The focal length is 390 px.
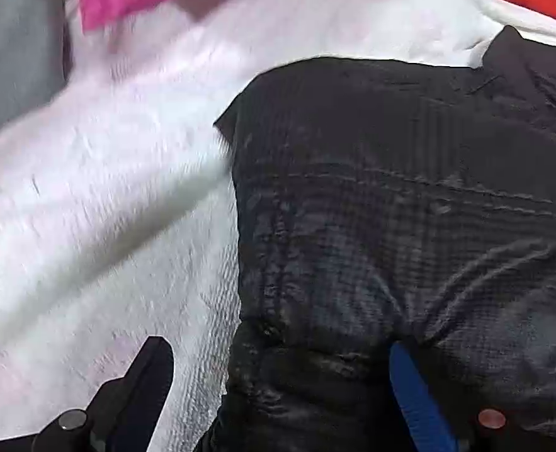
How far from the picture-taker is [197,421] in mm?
130

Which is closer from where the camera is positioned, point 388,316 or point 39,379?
point 388,316

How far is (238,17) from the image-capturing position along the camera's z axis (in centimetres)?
31.6

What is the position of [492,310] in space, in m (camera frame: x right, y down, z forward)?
(0.067, 0.026, 0.104)

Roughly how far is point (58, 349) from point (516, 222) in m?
0.20

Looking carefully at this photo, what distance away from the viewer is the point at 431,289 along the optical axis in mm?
111

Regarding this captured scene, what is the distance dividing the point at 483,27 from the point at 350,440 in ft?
1.27

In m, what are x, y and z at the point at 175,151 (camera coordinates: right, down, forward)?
(-0.060, -0.045, 0.222)

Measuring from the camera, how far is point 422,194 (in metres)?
0.13

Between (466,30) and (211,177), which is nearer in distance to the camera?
(211,177)

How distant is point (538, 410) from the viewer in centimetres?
8.8

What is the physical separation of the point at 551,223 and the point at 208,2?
0.34 metres

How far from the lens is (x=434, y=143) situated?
0.462 ft

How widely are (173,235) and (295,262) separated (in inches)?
3.34

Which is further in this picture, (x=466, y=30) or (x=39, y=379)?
(x=466, y=30)

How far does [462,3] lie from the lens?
305 mm

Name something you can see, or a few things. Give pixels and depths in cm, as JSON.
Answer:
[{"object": "black jacket", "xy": [467, 220], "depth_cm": 12.0}]

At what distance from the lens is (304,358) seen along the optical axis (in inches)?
4.15
